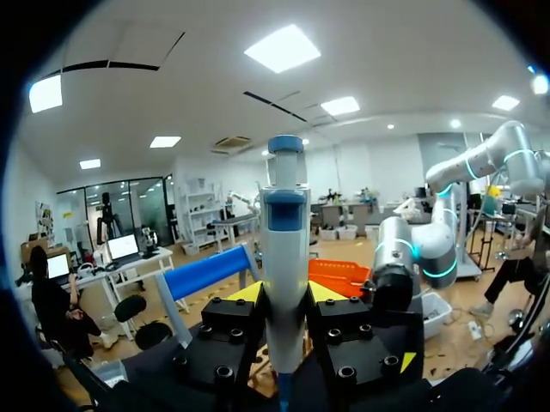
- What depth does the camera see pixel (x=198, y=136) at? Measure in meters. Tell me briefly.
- Pixel (x=198, y=136) lies at roughly 3.233 m from the camera.
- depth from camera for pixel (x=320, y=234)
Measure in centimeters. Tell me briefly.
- The camera sees pixel (x=320, y=234) at a depth of 402.6 cm.
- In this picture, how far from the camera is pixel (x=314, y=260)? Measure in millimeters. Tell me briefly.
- Seen from the camera, pixel (x=314, y=260) lies at a depth of 822 mm.
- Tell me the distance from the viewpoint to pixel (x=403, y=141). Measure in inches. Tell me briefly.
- Pixel (x=403, y=141) is at a depth of 161.8 in.
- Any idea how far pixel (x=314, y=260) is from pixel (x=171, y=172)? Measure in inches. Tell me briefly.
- The 3D distance between pixel (x=314, y=260) and pixel (x=171, y=172) comes to 212.8 in.
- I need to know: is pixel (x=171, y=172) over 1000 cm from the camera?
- No
